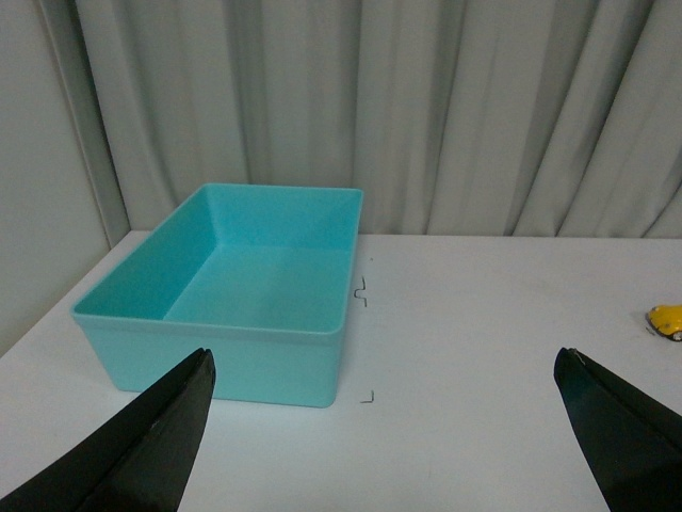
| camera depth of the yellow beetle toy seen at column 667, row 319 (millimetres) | 498 |
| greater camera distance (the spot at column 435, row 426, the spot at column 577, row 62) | spot at column 577, row 62 |
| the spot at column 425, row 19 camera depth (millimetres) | 499 |
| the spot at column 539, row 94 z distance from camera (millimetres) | 556 |
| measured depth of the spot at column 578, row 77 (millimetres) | 529 |
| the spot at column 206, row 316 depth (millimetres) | 514 |
